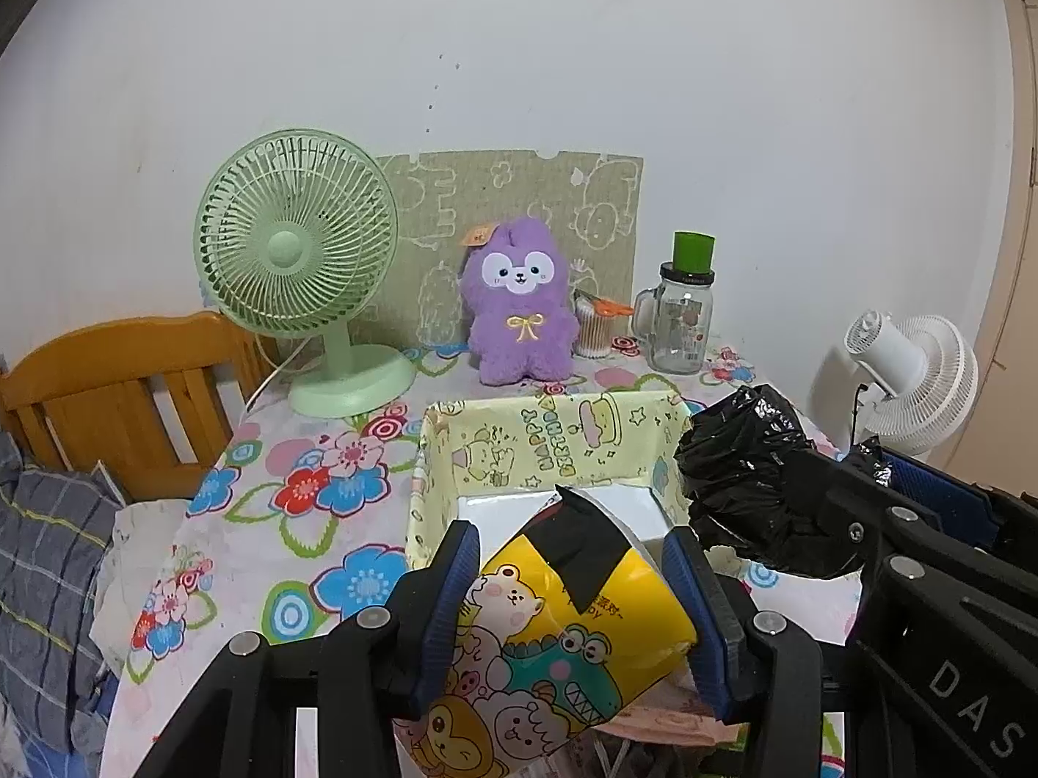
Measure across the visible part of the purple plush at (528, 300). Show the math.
Actual size ≈ 12.1 cm
Edges: (471, 309), (567, 295)
Size in pixels = sqrt((567 - 471)^2 + (309 - 295)^2) = 97 px
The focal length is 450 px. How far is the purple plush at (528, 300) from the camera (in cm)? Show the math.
Distance = focal length * actual size / size in pixels = 450 * 12.1 / 97 = 56.1 cm
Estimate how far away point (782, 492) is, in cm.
12.8
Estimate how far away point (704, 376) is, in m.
0.600
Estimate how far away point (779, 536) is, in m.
0.130
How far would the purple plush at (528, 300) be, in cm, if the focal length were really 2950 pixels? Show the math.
Distance = focal length * actual size / size in pixels = 2950 * 12.1 / 97 = 368.0 cm
